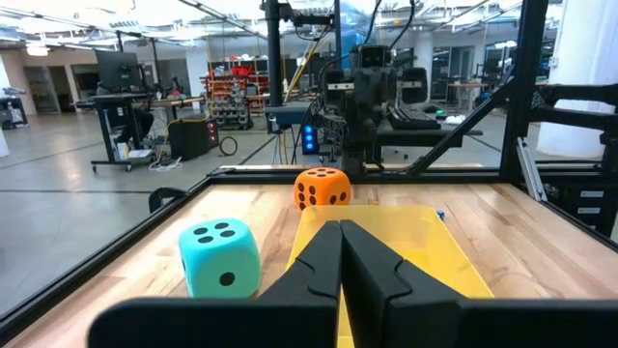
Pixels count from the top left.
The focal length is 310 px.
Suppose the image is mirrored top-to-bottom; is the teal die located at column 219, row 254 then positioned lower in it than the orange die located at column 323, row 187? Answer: No
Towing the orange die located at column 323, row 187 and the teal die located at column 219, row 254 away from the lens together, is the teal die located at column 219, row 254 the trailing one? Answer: Yes
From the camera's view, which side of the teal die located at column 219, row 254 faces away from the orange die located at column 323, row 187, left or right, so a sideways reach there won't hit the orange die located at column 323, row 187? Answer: Left
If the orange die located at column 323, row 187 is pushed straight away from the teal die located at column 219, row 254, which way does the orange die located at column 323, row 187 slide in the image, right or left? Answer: Right
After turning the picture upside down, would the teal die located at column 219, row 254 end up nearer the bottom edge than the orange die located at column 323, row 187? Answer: No
